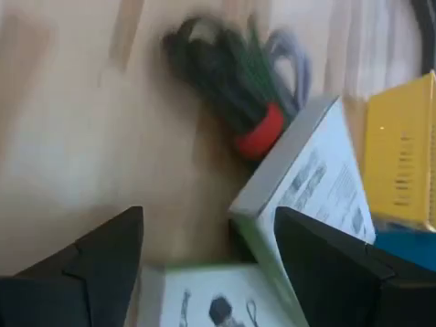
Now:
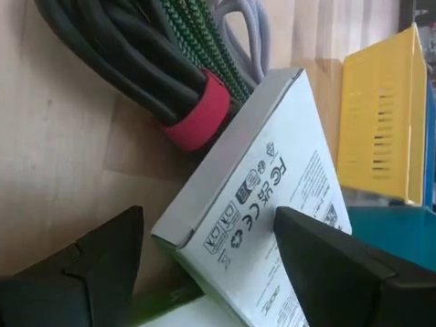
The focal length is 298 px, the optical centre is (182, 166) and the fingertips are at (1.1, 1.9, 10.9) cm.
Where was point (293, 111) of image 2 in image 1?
[329, 130]
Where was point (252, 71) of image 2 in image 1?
[297, 100]
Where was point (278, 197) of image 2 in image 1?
[318, 193]
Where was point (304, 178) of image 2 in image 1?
[338, 182]
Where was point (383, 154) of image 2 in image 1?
[405, 187]
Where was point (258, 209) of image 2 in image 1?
[305, 200]
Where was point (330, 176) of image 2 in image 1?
[357, 185]
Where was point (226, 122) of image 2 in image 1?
[279, 136]
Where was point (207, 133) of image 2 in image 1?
[268, 141]
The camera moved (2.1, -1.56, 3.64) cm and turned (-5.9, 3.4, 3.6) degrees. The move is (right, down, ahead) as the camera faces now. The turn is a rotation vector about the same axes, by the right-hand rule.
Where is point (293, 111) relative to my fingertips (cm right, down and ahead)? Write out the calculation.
Match in image 1: (329, 130)
Lens distortion: small
With the camera's turn undone = (329, 130) rotated by (5.9, -3.4, -3.6) degrees = (307, 91)
Disparity in y = 91 - 111 = -20 px
Pixels from centre = 91 - 166 = -75 px
Depth = (focal length * move down - pixels from centre * move ahead) / disparity = (298 * (-1.56) - (-75) * 3.64) / (-20) = (-464.88 - (-273)) / (-20) = -191.88 / (-20) = 9.6 cm
Right of the camera = (x - centre x) * depth / focal length = (293 - 182) * 9.6 / 298 = 3.6 cm
Down from the camera = (y - centre y) * depth / focal length = (111 - 166) * 9.6 / 298 = -1.8 cm
Offset = (right, down, depth) - fingertips = (3.6, -1.8, 9.6) - (1.1, 1.9, 10.9) = (2.5, -3.7, -1.3) cm
Would the fingertips close on that exact spot? no
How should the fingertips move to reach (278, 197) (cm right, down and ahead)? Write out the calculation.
Match in image 1: (318, 193)
Lens distortion: small
With the camera's turn undone = (318, 193) rotated by (5.9, -3.4, -3.6) degrees = (297, 154)
Disparity in y = 154 - 197 = -43 px
Pixels from centre = 154 - 166 = -12 px
Depth = (focal length * move down - pixels from centre * move ahead) / disparity = (298 * (-1.56) - (-12) * 3.64) / (-43) = (-464.88 - (-43.68)) / (-43) = -421.2 / (-43) = 9.8 cm
Right of the camera = (x - centre x) * depth / focal length = (278 - 182) * 9.8 / 298 = 3.2 cm
Down from the camera = (y - centre y) * depth / focal length = (197 - 166) * 9.8 / 298 = 1.0 cm
Offset = (right, down, depth) - fingertips = (3.2, 1.0, 9.8) - (1.1, 1.9, 10.9) = (2.1, -0.9, -1.1) cm
Would the fingertips close on that exact spot? maybe
